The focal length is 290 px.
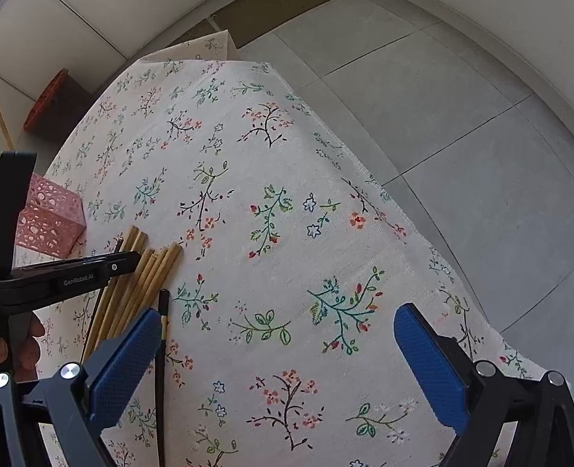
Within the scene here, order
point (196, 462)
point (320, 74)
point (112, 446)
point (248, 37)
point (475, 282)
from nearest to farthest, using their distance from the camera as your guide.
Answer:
1. point (196, 462)
2. point (112, 446)
3. point (475, 282)
4. point (320, 74)
5. point (248, 37)

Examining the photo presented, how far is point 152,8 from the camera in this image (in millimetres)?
729

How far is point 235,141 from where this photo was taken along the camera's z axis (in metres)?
0.237

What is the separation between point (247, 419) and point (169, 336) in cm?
9.0

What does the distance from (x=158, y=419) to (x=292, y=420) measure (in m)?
0.117

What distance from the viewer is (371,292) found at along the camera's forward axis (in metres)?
0.160

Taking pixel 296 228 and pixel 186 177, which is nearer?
pixel 296 228

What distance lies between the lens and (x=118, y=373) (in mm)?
71

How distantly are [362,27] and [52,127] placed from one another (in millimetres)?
990

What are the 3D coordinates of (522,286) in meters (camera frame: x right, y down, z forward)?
(0.355, 0.082, 0.324)

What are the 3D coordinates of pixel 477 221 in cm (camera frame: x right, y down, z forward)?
(29.5, -1.7, 37.8)

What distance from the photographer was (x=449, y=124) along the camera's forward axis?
0.434 metres

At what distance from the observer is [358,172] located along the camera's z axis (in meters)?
0.220

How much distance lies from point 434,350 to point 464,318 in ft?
0.302

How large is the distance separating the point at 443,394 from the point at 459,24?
726mm

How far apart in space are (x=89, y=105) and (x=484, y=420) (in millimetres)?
1144

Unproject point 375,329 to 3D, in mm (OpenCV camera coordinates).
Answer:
(51, 54, 154)

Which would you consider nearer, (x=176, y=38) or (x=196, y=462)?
(x=196, y=462)

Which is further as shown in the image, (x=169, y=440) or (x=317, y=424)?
(x=169, y=440)

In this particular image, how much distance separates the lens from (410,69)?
1.616 feet

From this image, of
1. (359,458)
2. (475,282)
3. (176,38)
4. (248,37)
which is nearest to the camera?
(359,458)

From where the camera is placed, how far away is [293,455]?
0.477 feet

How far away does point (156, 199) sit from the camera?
0.842 feet
